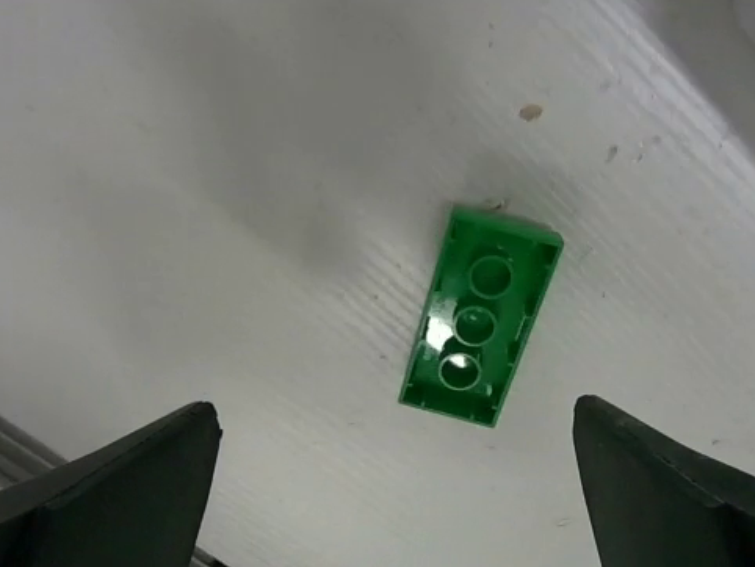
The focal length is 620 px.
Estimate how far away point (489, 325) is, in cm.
18.4
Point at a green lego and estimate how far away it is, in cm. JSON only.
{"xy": [498, 259], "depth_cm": 17.1}
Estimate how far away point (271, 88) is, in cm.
16.5
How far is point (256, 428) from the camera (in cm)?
21.9
